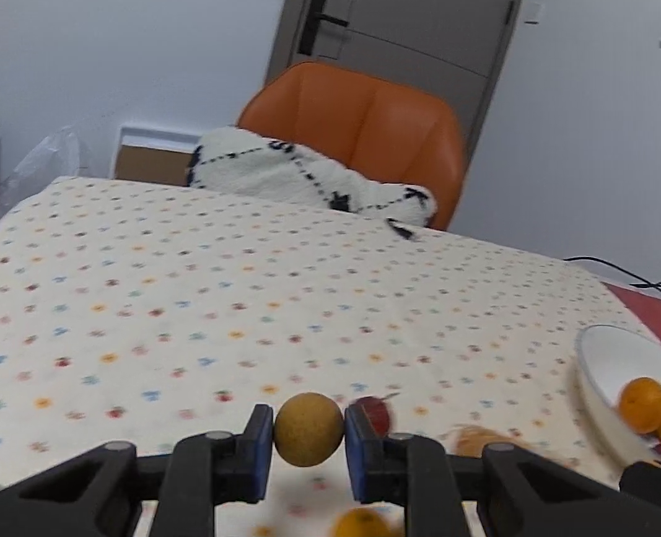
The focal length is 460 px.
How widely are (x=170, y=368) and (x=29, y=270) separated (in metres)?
0.141

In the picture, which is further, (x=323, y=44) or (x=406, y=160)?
(x=323, y=44)

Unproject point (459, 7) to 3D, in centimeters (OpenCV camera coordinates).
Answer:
(51.0, -102.9, 154.5)

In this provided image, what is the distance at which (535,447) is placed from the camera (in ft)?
0.825

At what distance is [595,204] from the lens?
1176 millimetres

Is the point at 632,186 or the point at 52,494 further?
the point at 632,186

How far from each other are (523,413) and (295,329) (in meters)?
0.165

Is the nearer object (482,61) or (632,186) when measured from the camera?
(632,186)

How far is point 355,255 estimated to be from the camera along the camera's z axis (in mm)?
436

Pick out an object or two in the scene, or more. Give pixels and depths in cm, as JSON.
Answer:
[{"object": "round brownish-yellow fruit", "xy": [308, 430], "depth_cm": 13.2}, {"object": "white patterned cushion", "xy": [310, 181], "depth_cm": 85.5}, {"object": "orange chair", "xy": [365, 129], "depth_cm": 97.0}]

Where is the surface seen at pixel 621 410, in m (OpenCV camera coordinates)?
(0.220, 0.101, 0.283)

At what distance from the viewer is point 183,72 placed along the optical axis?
1.490 metres

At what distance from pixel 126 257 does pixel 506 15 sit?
6.066ft

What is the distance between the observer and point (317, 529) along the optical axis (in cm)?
17.1

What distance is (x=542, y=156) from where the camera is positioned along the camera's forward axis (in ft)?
4.684

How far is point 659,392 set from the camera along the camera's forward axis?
0.872 feet

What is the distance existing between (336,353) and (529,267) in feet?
1.231

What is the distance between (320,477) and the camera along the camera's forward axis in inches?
7.78
